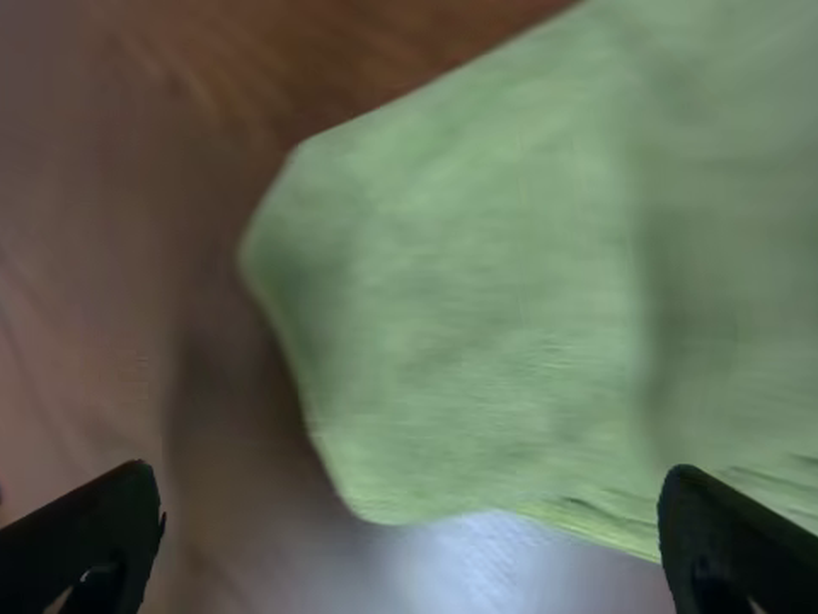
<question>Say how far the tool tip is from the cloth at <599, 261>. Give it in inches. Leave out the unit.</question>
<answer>4.1</answer>
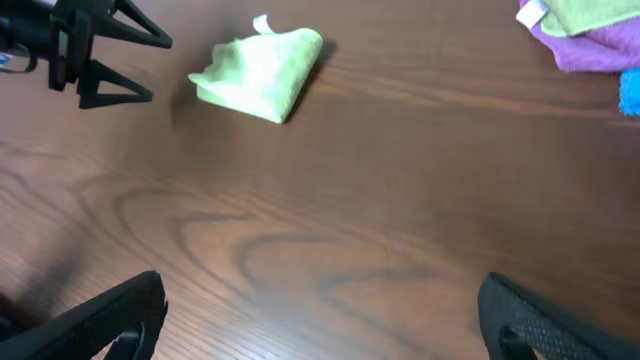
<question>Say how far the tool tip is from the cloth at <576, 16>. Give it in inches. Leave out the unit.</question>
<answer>16.0</answer>
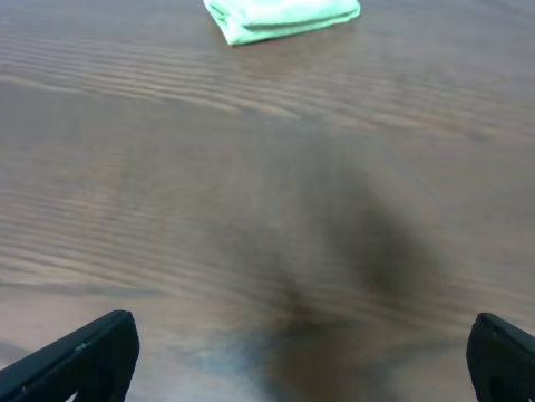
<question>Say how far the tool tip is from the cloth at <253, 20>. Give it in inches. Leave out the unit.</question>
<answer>14.1</answer>
